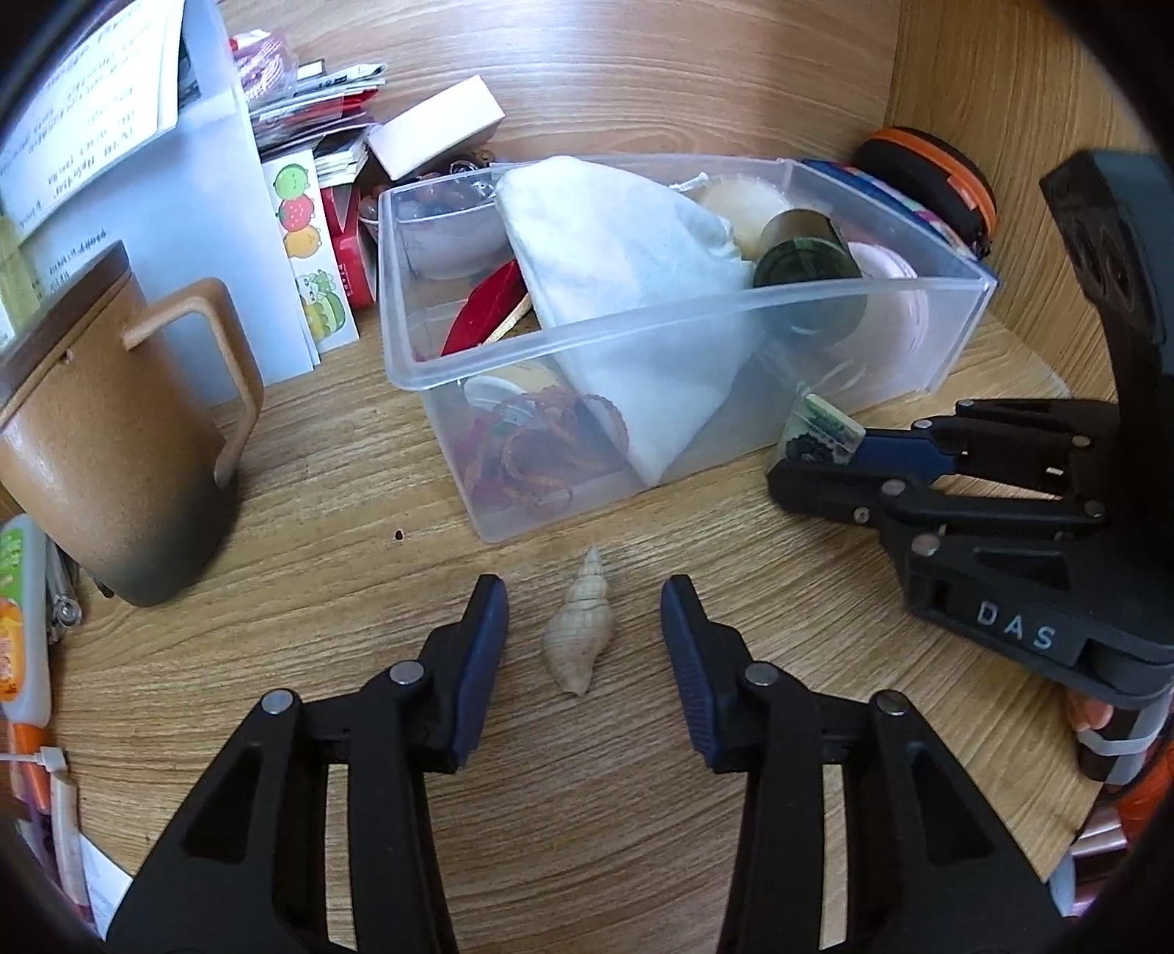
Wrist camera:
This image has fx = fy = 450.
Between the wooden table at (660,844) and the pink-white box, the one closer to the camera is the wooden table.
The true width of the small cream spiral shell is 1.6 cm.
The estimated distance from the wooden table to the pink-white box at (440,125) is 31.0 cm.
